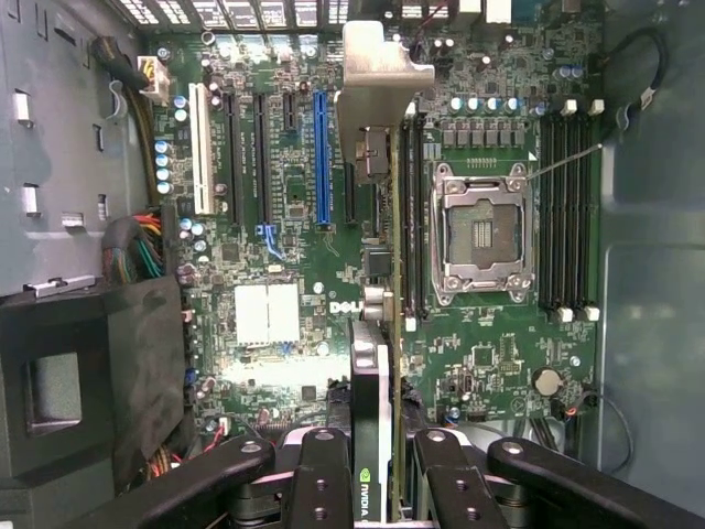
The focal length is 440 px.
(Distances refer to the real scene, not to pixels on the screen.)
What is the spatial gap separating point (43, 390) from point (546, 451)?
191 mm

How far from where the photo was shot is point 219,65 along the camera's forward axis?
297mm

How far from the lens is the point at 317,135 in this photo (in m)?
0.300

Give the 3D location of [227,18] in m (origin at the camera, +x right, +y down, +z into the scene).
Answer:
(-0.081, -0.163, 0.279)

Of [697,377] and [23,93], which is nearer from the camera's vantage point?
[23,93]

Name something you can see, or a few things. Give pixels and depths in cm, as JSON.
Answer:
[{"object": "motherboard", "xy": [274, 310], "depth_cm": 30.9}]

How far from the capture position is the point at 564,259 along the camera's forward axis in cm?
32.3

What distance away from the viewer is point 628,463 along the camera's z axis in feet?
0.990

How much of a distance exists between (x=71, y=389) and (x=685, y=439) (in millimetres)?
326

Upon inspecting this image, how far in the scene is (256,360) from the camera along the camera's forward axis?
12.45 inches

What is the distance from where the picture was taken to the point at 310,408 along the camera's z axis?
0.322m

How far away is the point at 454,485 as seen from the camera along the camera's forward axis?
83mm

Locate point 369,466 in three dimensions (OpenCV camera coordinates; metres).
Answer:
(0.005, 0.058, 0.127)

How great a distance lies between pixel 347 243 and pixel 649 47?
0.229 meters

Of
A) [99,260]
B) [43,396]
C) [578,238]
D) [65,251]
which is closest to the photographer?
[43,396]

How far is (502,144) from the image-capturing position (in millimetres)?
310

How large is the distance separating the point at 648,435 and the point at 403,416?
0.246 m

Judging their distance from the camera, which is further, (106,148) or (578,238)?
(578,238)
